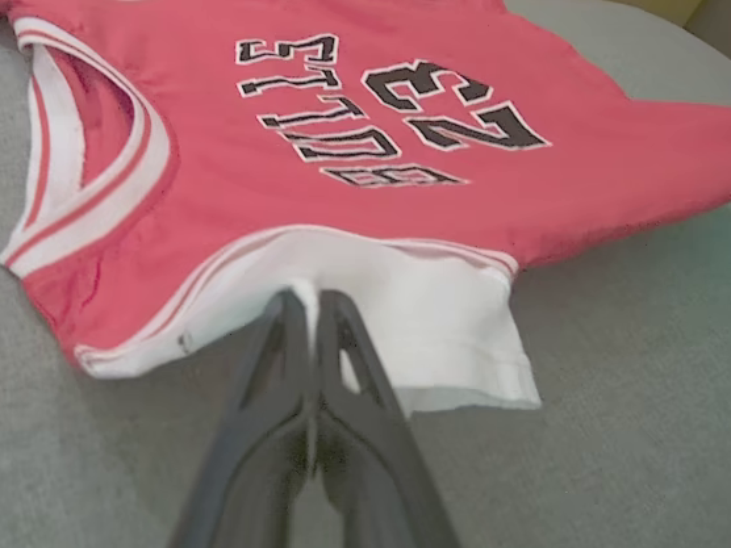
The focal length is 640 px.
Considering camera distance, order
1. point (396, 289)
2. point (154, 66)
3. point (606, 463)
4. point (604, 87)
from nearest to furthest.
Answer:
1. point (396, 289)
2. point (606, 463)
3. point (154, 66)
4. point (604, 87)

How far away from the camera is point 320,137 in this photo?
0.324 m

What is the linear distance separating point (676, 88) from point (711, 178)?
25.9 cm

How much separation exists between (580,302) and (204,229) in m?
0.188

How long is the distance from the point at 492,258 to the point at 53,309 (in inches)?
6.03

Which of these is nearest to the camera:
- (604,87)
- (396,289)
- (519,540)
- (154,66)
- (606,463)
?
(396,289)

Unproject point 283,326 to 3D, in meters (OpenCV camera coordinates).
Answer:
(-0.012, 0.008, 0.096)

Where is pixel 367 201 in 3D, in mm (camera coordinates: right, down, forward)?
(1, -31, 276)

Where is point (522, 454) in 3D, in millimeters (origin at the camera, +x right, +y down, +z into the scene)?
(63, 73, 267)

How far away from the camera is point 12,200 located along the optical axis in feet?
0.812

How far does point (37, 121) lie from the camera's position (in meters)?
0.276

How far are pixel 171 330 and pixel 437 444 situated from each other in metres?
0.117

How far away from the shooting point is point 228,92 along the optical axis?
330 millimetres

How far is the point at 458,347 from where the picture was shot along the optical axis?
179 millimetres

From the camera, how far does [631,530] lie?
271 mm

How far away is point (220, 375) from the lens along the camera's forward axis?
233 mm

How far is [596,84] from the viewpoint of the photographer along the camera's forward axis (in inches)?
18.30

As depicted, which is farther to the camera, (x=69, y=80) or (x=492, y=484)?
(x=69, y=80)

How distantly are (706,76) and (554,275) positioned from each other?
1.267ft

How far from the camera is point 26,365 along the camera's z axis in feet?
0.687

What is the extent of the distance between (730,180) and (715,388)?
102 mm

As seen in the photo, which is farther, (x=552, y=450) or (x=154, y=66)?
(x=154, y=66)

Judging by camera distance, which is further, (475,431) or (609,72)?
(609,72)
